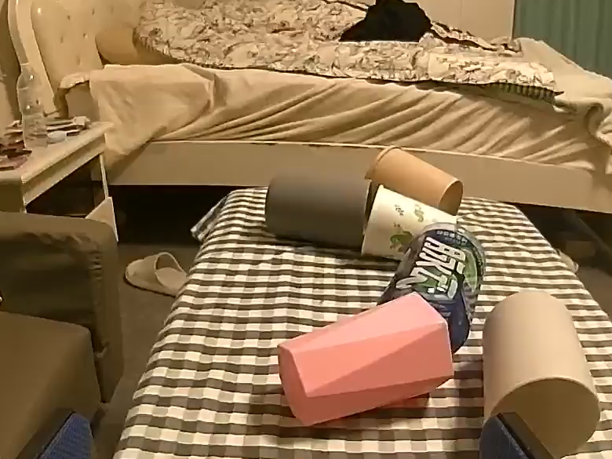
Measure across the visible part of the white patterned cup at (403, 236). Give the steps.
Actual span ≈ 5.8 cm
Edge pixels: (395, 259), (418, 201)
Span in the image = sqrt((418 - 395)^2 + (259 - 201)^2) = 62 px
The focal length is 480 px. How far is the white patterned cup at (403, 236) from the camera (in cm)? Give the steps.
Depth = focal length * actual span / span in the image = 480 * 5.8 / 62 = 44.9 cm
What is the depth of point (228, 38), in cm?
154.3
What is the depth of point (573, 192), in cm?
129.0
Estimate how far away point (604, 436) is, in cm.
25.9
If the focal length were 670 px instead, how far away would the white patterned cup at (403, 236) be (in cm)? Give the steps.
Depth = focal length * actual span / span in the image = 670 * 5.8 / 62 = 62.7 cm
